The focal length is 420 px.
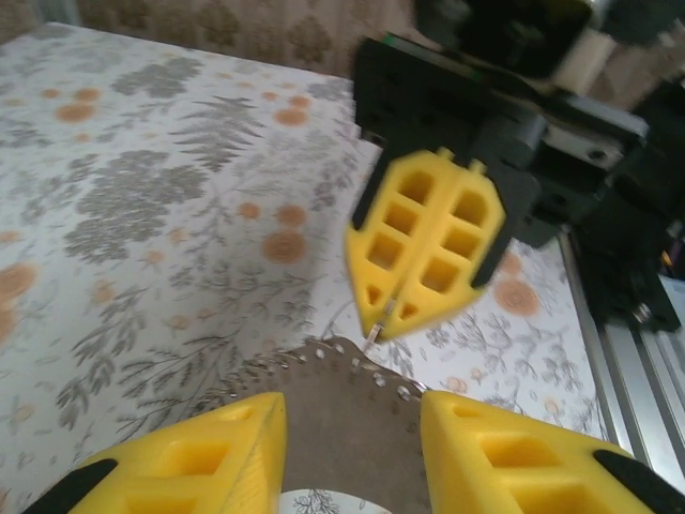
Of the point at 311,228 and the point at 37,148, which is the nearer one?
the point at 311,228

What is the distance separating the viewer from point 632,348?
333mm

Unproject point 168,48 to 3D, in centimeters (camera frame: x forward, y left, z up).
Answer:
(59.4, 25.5, 30.0)

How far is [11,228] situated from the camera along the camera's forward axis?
0.338 m

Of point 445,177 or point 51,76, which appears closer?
point 445,177

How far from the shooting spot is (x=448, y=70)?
14.0 cm

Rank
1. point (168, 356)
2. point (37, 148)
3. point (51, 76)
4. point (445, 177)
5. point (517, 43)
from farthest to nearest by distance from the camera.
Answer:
1. point (51, 76)
2. point (37, 148)
3. point (168, 356)
4. point (445, 177)
5. point (517, 43)

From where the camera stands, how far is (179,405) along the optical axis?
0.260 metres

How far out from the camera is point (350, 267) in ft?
0.457

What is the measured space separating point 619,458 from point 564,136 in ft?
0.371

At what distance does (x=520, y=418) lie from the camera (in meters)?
0.075

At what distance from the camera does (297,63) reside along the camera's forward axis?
64.7 cm

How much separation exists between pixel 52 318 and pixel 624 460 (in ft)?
1.099

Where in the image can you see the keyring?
[353, 428]

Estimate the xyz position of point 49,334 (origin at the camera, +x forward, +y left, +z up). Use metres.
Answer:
(0.280, 0.201, -0.052)

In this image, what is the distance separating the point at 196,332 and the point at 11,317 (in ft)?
0.414

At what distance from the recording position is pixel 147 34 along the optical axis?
656 mm

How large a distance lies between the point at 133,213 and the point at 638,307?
44.3 cm
